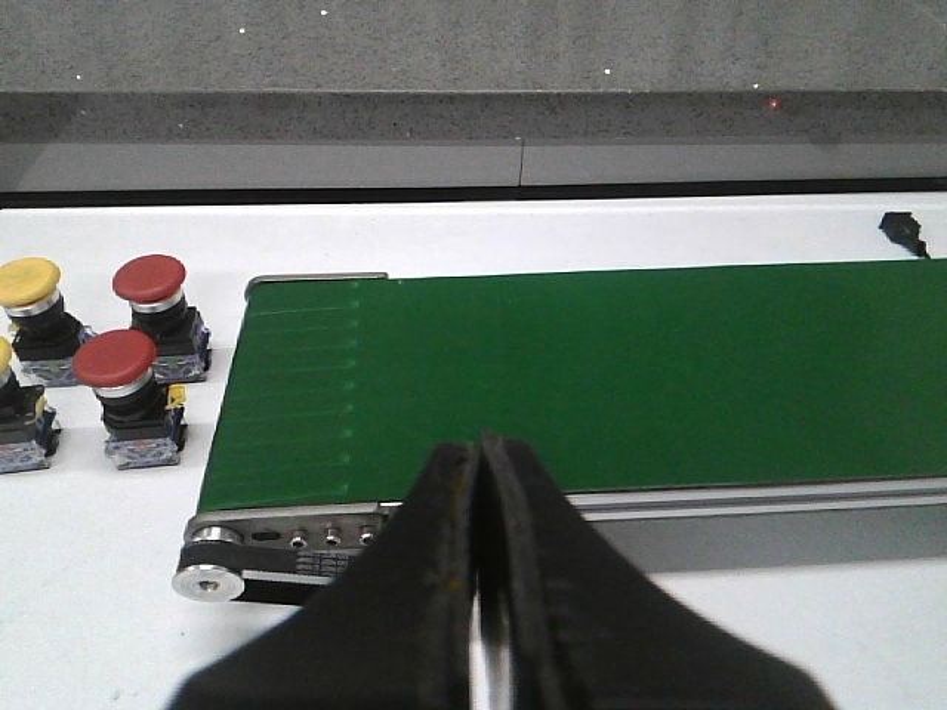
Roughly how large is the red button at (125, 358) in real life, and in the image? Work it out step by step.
Physical span ≈ 3.7 cm
Opposite edges: (74, 358), (154, 358)
Span in pixels = 154 - 74 = 80 px
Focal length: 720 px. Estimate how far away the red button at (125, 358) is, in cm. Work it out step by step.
Distance from the camera = focal length · physical span / span in pixels = 720 · 3.7 / 80 = 33.3 cm
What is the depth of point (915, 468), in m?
0.32
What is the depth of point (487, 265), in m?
0.53
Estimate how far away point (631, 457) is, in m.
0.33
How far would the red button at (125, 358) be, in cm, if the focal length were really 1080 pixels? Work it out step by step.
Distance from the camera = focal length · physical span / span in pixels = 1080 · 3.7 / 80 = 50.0 cm
